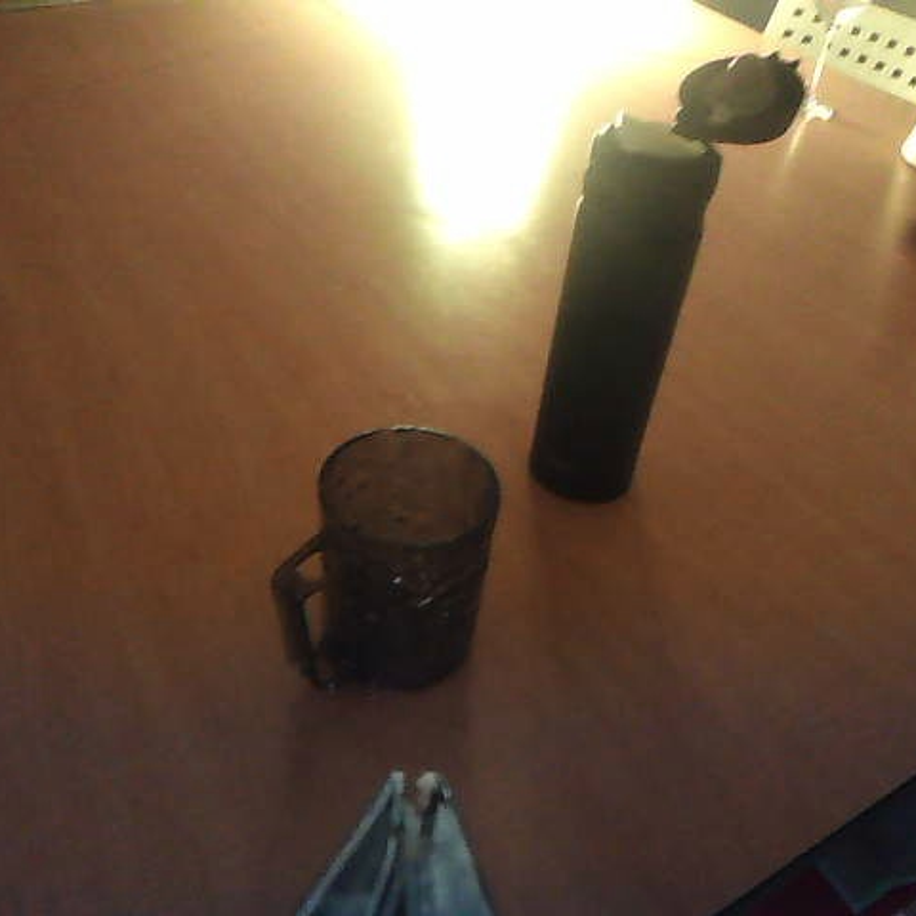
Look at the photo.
The forward distance from the fingertips along the gripper's pointing direction to the thermos cup is 37 centimetres.
For the fingers to line up with the thermos cup, the hand should shift 7 centimetres right.
